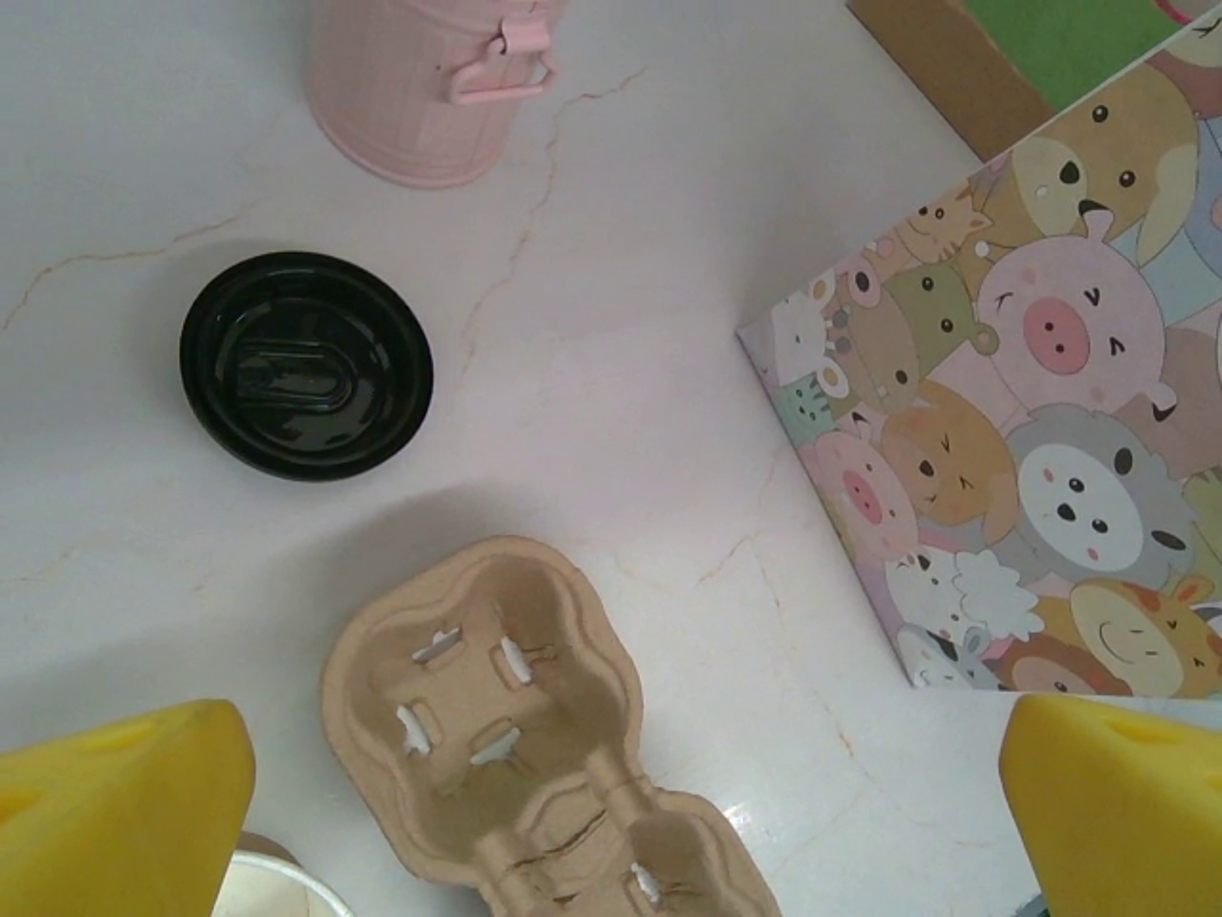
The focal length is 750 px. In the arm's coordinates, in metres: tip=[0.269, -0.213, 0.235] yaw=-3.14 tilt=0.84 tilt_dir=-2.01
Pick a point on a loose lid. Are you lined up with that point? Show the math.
Loose lid: pixel (306, 363)
Where the gripper would land if lowered vertically: (384, 702)
Gap right in the image ~ -0.039 m
Gap up in the image ~ 0.127 m
Image right, in the arm's axes = (cos(yaw), sin(yaw)) = (cos(-3.14), sin(-3.14)) = (-1.000, -0.002)
Image up, in the arm's axes = (-sin(yaw), cos(yaw)) = (0.002, -1.000)
Move = gap right * image right + gap up * image up = -0.039 * (-1.000, -0.002) + 0.127 * (0.002, -1.000) = (0.039, -0.127) m
Goal = tip + move = (0.269, -0.213) + (0.039, -0.127) = (0.308, -0.340) m
Length of the move = sqrt(0.039**2 + (-0.127)**2) = 0.133 m
Lined up (within 0.02 m)? 0.133 >= 0.02, so no
